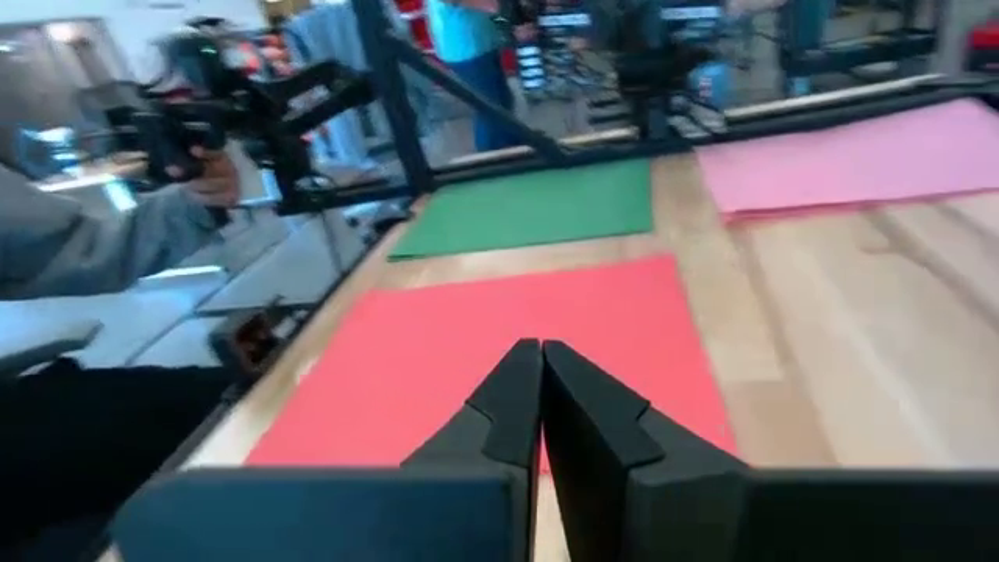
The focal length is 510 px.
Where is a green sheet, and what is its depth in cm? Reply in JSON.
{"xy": [553, 205], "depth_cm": 62.7}
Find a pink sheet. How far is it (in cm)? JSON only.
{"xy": [921, 153], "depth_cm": 52.1}
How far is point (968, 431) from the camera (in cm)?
24.7
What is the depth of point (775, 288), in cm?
38.4
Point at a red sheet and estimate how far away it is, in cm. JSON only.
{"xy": [422, 341], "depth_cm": 42.9}
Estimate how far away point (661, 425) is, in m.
0.068
